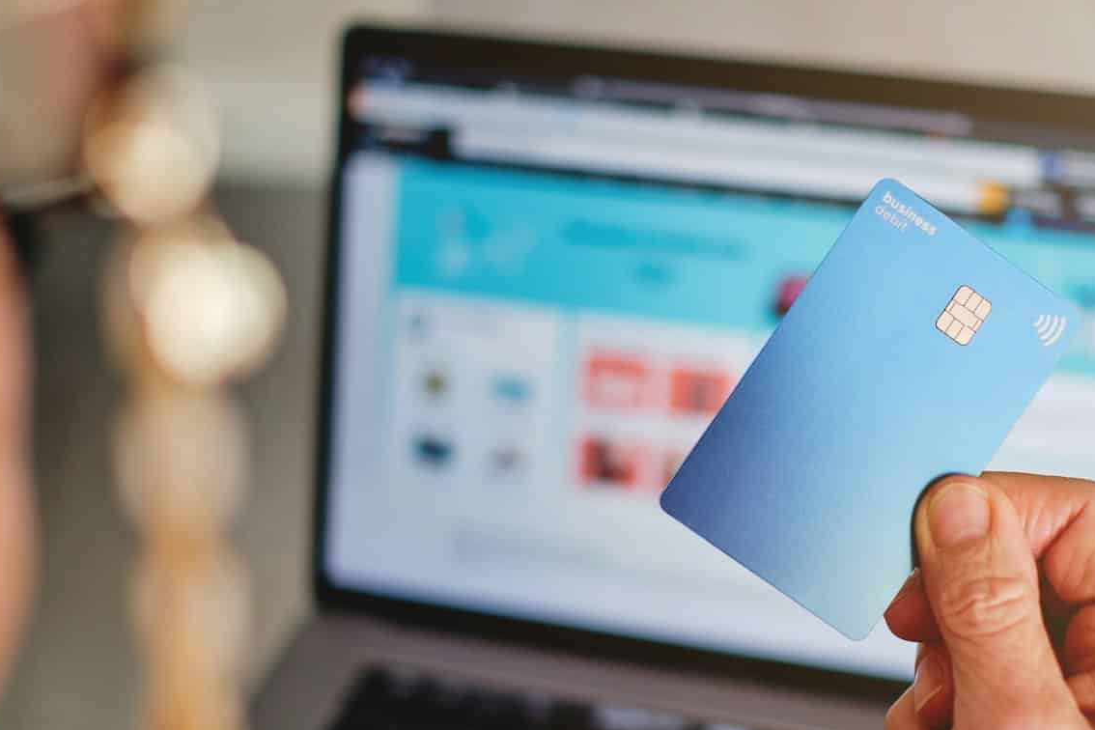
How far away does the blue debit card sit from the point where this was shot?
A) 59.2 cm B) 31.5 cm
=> B) 31.5 cm
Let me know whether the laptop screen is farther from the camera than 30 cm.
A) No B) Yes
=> B) Yes
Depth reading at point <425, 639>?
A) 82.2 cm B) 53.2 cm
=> B) 53.2 cm
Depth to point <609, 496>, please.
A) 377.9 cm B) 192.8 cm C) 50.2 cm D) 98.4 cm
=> C) 50.2 cm
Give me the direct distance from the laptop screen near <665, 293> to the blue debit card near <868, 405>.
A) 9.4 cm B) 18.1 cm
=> B) 18.1 cm
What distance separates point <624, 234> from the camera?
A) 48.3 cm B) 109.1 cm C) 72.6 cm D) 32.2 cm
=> A) 48.3 cm
